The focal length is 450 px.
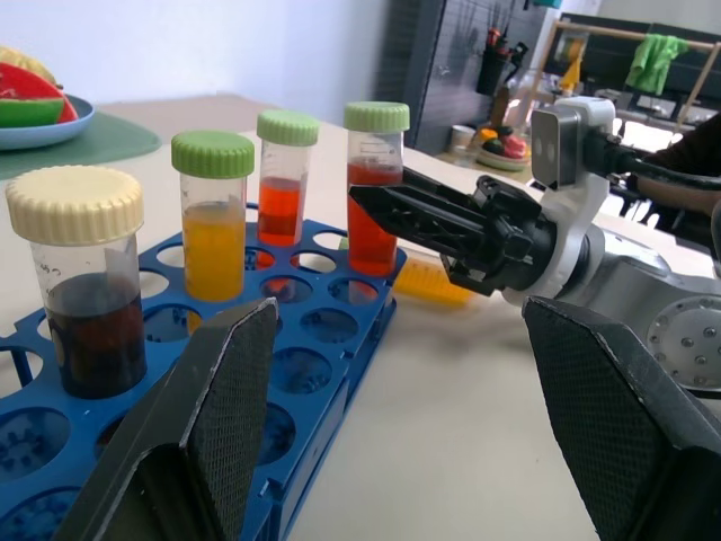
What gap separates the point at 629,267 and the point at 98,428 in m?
0.267

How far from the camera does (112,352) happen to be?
145 mm

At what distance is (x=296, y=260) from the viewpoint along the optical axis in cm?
26.7

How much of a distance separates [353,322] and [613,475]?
157mm

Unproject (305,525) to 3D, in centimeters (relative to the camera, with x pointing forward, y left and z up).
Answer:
(17.3, 2.2, -10.1)

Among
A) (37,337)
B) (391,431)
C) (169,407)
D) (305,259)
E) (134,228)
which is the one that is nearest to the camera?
(169,407)

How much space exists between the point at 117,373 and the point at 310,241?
0.504ft

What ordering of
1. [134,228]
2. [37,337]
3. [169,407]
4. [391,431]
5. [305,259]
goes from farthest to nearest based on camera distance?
[305,259]
[391,431]
[37,337]
[134,228]
[169,407]

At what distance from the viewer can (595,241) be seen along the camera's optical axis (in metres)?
0.253

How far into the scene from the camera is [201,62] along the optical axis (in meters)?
0.788

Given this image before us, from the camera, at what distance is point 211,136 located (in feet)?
0.619

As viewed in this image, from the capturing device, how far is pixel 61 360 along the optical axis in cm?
14.4

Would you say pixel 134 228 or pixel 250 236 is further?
pixel 250 236

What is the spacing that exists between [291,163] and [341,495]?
0.566ft

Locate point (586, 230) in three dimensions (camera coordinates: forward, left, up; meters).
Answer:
(0.236, -0.120, 0.022)

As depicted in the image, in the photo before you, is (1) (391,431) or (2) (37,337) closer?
(2) (37,337)

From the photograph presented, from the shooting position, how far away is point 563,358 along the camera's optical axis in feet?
0.280

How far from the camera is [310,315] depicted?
0.725 ft

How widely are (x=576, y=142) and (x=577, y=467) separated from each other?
0.611 feet

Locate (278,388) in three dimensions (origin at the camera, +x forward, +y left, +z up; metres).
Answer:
(0.181, 0.034, -0.048)

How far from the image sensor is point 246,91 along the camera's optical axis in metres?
0.897

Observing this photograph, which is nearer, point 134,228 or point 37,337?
point 134,228

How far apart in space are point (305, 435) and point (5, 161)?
457 mm
